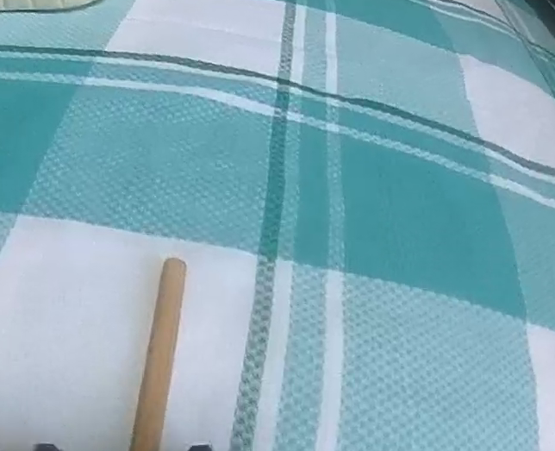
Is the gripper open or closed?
It looks open.
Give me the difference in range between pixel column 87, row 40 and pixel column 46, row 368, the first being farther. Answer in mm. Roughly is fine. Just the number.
98
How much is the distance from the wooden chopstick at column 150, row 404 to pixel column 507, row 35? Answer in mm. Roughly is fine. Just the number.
354
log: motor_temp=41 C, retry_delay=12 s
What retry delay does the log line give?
12 s
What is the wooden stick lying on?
A checked cloth.
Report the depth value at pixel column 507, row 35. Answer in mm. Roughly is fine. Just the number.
345
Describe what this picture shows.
A rounded wooden stick lies on a teal and white checked cloth, with two dark tips just visible at the bottom edge.
